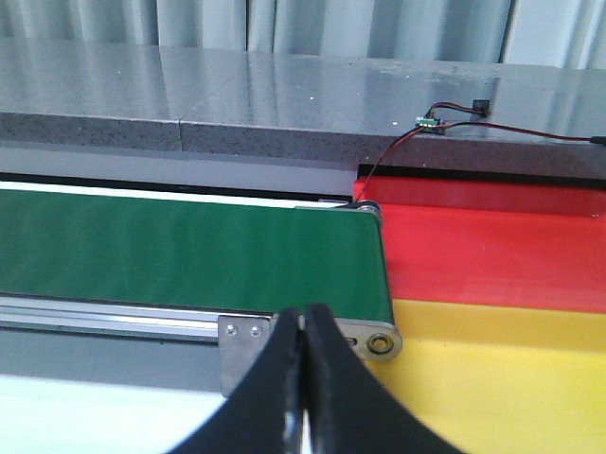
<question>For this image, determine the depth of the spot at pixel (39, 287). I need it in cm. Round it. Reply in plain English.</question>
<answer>The distance from the camera to the spot at pixel (39, 287) is 31 cm.</answer>
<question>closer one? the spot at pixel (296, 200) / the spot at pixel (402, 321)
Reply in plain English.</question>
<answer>Between the spot at pixel (296, 200) and the spot at pixel (402, 321), the one that comes first in depth is the spot at pixel (402, 321).</answer>
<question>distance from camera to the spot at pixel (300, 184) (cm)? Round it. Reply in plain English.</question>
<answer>Along the camera's viewing axis, the spot at pixel (300, 184) is 60 cm out.</answer>
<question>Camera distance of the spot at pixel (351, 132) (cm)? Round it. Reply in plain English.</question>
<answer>The scene depth at the spot at pixel (351, 132) is 55 cm.</answer>
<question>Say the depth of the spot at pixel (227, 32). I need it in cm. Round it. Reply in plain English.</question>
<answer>The image puts the spot at pixel (227, 32) at a depth of 118 cm.</answer>
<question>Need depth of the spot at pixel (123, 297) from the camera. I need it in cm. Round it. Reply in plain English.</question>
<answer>The spot at pixel (123, 297) appears at a camera distance of 30 cm.</answer>
